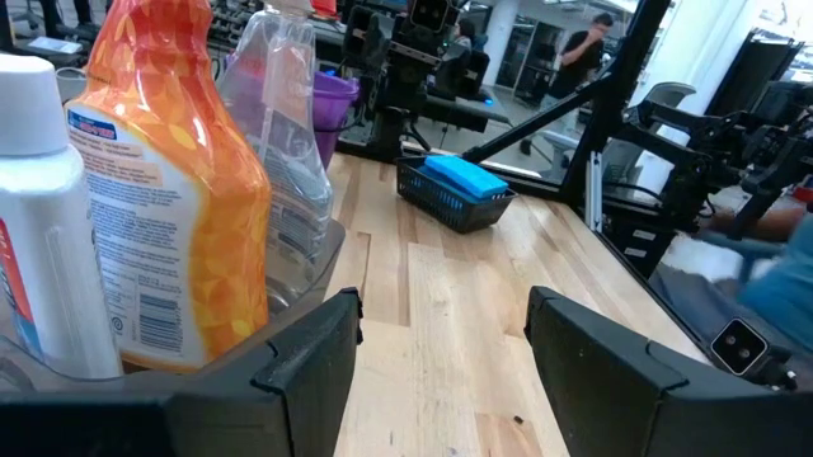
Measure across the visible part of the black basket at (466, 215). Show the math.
Physical size: about 15.4 cm
Edge pixels: (398, 179), (499, 216)
Size in the image = sqrt((499 - 398)^2 + (216 - 179)^2) = 108 px
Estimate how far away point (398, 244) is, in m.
0.485
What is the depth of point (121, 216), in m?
0.211
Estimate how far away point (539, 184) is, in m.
0.801
